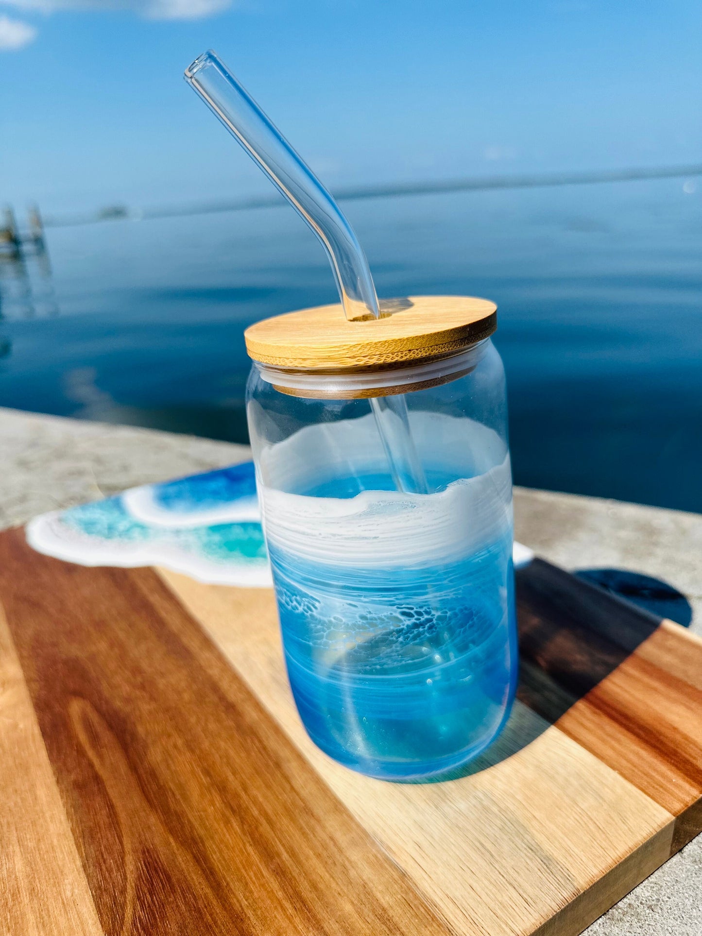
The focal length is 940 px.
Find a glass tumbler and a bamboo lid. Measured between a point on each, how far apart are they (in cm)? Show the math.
Glass tumbler: pixel (388, 529), depth ≈ 25.9 cm
Bamboo lid: pixel (371, 335), depth ≈ 24.4 cm
Difference across the image ≈ 5.1 cm
Depth difference = 25.9 - 24.4 = 1.5 cm
Distance = sqrt(difference across the image^2 + depth difference^2) = sqrt(5.1^2 + 1.5^2) = 5.3 cm
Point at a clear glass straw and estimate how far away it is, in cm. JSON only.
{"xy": [324, 229], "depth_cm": 27.6}
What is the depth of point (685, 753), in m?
0.29
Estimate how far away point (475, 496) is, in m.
0.27
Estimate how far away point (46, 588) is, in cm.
41.1
